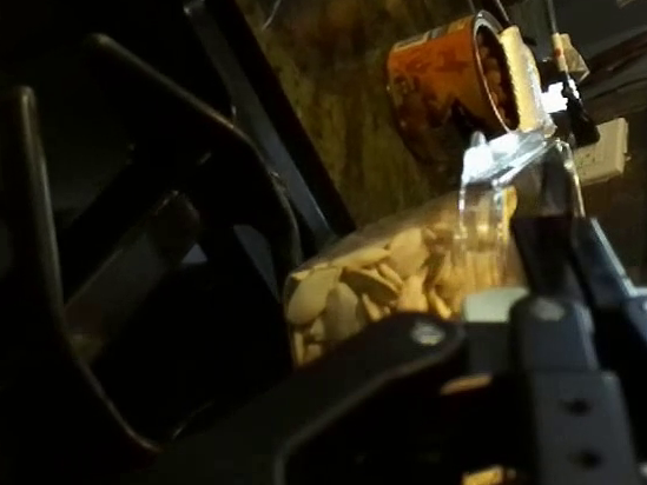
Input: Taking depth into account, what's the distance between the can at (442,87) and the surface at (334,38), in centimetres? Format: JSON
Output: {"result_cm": 7.2}
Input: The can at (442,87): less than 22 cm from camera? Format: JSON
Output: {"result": false}
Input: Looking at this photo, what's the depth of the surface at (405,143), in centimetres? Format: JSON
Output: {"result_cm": 52.8}
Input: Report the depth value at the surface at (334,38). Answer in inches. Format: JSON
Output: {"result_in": 18.9}
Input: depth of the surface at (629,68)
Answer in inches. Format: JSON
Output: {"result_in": 37.8}
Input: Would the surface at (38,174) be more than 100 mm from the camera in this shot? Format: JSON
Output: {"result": true}
